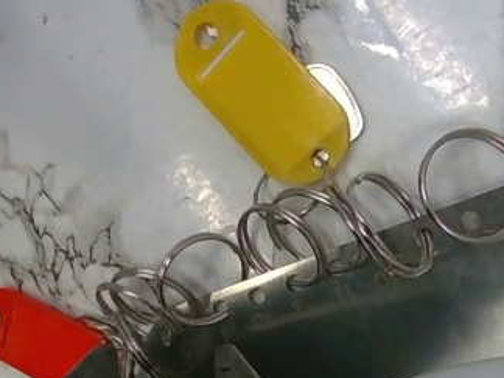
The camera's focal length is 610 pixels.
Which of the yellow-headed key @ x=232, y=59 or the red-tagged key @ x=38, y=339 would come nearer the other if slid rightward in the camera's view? The red-tagged key
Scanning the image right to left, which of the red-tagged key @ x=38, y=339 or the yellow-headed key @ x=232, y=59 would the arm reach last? The red-tagged key
